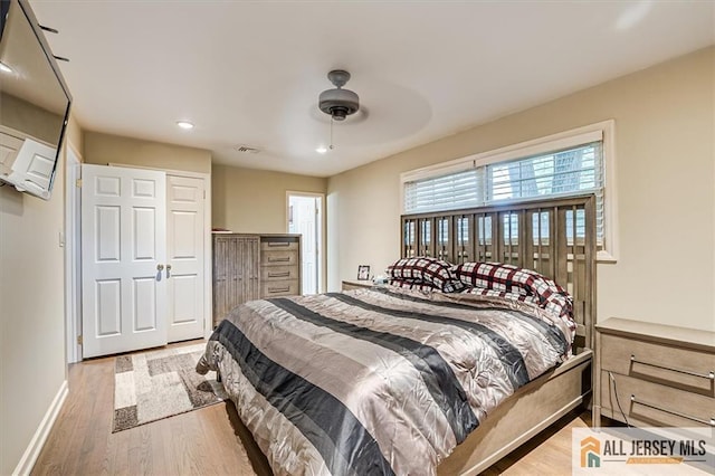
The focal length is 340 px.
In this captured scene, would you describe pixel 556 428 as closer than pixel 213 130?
Yes

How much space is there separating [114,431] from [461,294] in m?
2.65

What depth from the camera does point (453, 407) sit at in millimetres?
1538

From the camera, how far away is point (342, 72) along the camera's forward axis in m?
2.34

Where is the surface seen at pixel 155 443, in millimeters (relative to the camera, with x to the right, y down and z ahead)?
(-1250, 1271, 2092)

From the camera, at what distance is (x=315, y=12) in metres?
1.76

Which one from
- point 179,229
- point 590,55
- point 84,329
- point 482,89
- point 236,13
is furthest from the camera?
point 179,229

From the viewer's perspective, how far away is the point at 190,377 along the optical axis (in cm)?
308

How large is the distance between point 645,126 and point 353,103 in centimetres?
204

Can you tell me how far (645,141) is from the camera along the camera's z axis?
92.2 inches

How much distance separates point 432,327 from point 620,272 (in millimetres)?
1607

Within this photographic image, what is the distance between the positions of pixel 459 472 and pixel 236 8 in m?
2.55

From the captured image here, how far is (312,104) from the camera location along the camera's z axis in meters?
2.93

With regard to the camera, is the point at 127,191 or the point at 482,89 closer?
the point at 482,89

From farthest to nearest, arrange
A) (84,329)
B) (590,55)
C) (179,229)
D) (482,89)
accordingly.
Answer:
(179,229)
(84,329)
(482,89)
(590,55)

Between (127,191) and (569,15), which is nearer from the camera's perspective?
(569,15)

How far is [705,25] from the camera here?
1882 mm

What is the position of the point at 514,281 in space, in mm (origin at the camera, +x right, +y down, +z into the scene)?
(1255, 344, 2697)

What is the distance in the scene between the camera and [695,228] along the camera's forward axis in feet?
6.98

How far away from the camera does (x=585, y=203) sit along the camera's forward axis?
102 inches

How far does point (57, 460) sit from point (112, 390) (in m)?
0.95

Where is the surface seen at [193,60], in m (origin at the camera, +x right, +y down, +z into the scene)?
(-1.08, -1.17, 2.23)

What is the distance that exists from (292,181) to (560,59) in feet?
14.0
